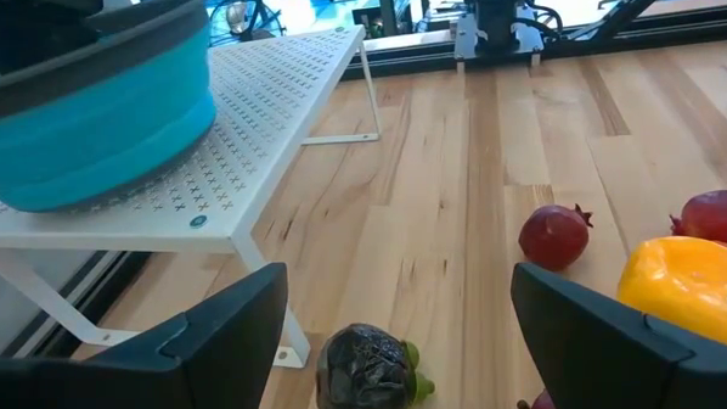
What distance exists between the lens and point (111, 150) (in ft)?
0.67

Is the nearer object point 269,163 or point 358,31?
point 269,163

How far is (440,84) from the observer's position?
59.1 centimetres

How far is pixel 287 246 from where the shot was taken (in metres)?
0.39

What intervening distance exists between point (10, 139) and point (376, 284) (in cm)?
24.7

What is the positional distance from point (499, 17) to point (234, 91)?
0.41 metres

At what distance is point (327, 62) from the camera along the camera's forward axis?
0.36 m

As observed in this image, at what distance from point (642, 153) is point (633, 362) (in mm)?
400

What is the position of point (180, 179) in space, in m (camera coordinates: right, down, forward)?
(-0.116, -0.016, 0.251)

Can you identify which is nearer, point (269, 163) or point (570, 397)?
point (570, 397)

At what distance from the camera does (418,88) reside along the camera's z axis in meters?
0.60

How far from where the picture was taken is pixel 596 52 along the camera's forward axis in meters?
0.56

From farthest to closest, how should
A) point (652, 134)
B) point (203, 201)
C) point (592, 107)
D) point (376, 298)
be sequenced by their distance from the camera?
point (592, 107) → point (652, 134) → point (376, 298) → point (203, 201)

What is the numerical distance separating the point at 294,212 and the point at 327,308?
138 millimetres

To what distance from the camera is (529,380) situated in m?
0.24

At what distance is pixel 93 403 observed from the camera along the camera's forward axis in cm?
4.1

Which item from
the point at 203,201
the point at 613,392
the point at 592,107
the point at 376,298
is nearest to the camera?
the point at 613,392

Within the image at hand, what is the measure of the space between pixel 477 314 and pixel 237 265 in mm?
228

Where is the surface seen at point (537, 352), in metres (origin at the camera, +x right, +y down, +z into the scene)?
(0.042, 0.035, 0.092)

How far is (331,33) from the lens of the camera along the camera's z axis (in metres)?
0.42

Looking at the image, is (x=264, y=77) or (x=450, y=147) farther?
(x=450, y=147)

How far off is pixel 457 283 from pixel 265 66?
0.888 feet

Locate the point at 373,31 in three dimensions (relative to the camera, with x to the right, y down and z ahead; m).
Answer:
(0.063, -1.025, 2.345)
